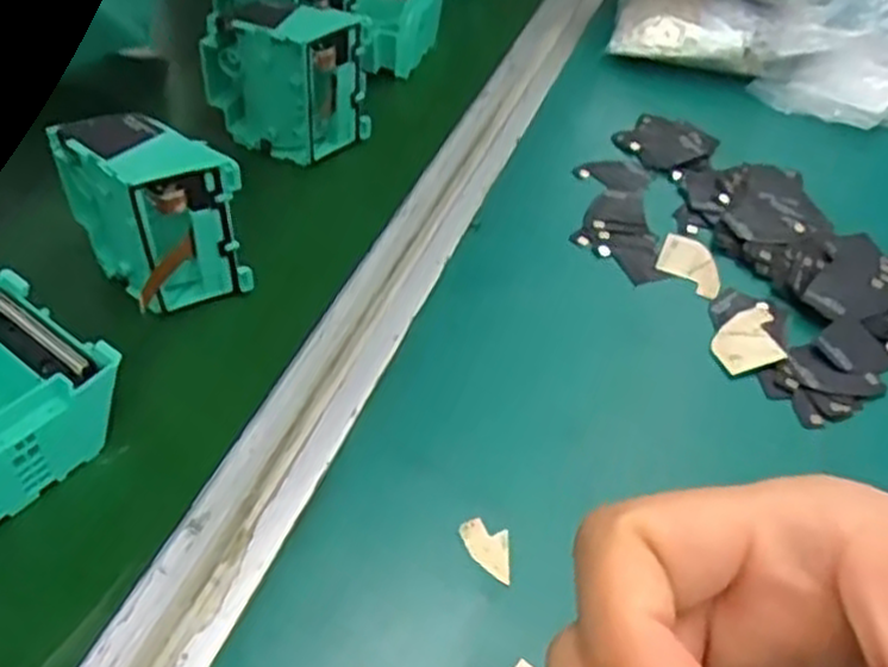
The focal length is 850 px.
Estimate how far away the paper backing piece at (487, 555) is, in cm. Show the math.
Edge pixels: (458, 528), (510, 570)
Physical size ≈ 2.4 cm
Size in pixels = sqrt((510 - 458)^2 + (570 - 528)^2) = 67 px
Distance from the camera = focal length * physical size / size in pixels = 850 * 2.4 / 67 = 30.4 cm
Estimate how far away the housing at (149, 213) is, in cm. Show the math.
Edge pixels: (59, 180), (242, 180)
Physical size ≈ 8.0 cm
Size in pixels = 242 - 59 = 183 px
Distance from the camera = focal length * physical size / size in pixels = 850 * 8.0 / 183 = 37.2 cm
